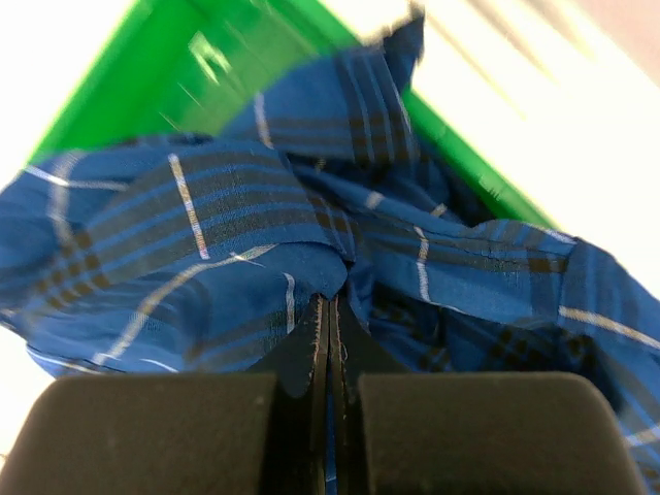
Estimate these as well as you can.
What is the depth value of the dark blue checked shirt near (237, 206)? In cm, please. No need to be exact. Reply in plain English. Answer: The z-distance from the camera to the dark blue checked shirt near (237, 206) is 15 cm.
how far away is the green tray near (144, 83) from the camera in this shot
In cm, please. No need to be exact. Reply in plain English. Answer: From the viewpoint of this photo, the green tray near (144, 83) is 28 cm away.
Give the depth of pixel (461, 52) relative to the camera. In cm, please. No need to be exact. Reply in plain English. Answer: The z-distance from the camera to pixel (461, 52) is 27 cm.
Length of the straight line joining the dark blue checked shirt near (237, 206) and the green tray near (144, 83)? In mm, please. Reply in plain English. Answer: The direct distance between the dark blue checked shirt near (237, 206) and the green tray near (144, 83) works out to 193 mm.
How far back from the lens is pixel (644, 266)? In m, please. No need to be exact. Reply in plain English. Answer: Pixel (644, 266) sits 0.26 m from the camera.
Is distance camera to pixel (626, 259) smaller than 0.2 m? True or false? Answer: false
